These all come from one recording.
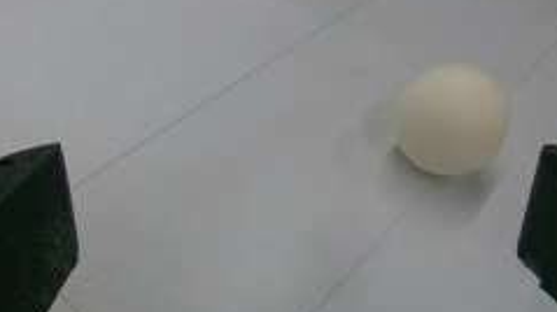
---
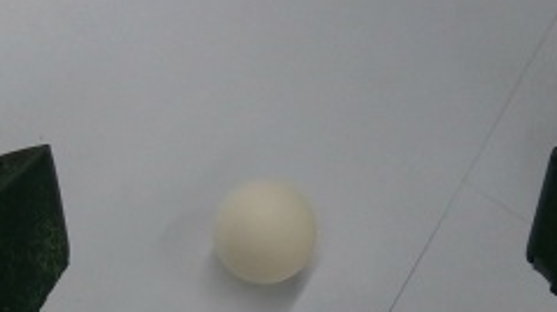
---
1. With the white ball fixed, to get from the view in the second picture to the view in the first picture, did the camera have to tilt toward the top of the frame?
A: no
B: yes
A
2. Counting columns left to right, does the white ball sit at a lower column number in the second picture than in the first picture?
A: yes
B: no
A
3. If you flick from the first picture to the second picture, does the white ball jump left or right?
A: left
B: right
A
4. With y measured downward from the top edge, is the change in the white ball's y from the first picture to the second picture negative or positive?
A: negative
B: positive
B
